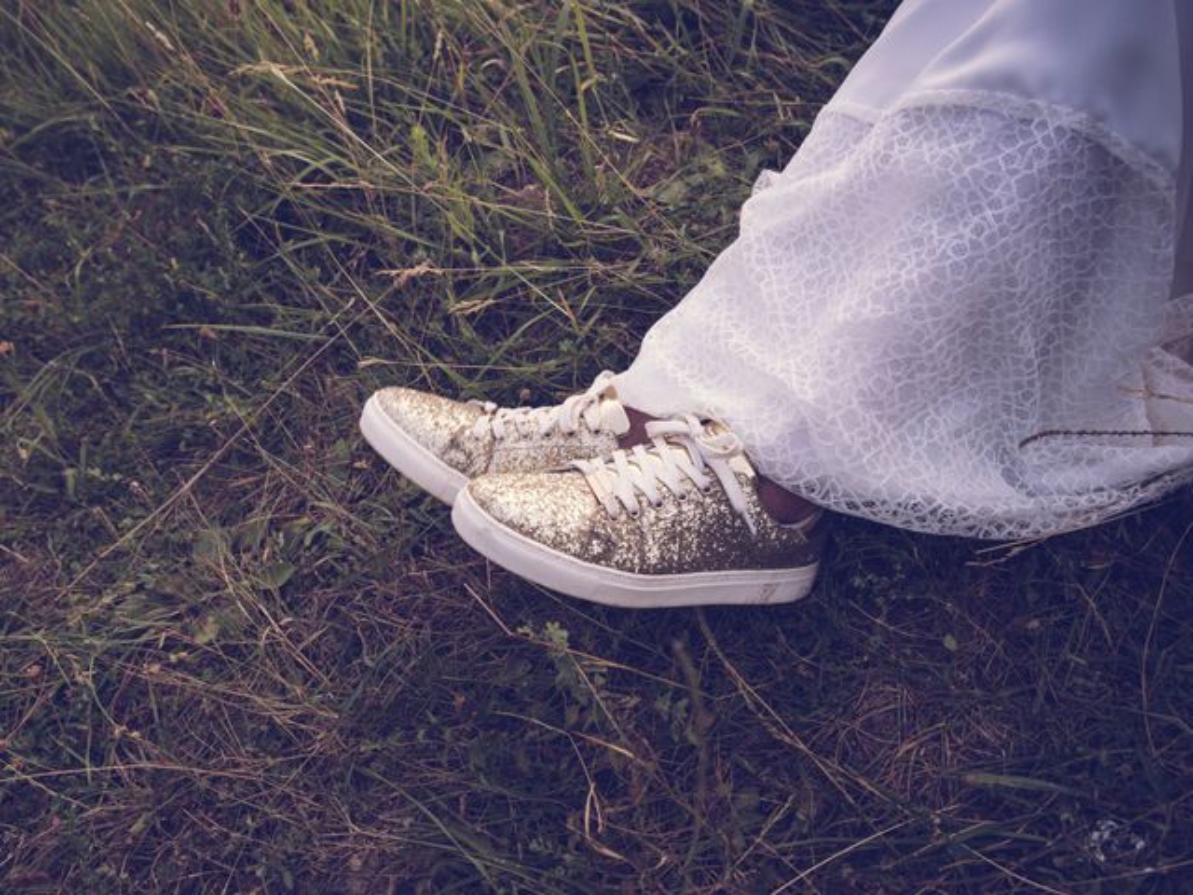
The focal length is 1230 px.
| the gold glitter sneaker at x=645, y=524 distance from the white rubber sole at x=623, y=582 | 42 millimetres |
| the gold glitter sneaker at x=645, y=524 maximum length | 251 millimetres |
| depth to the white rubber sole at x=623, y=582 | 835 millimetres |
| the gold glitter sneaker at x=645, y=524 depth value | 837 millimetres |
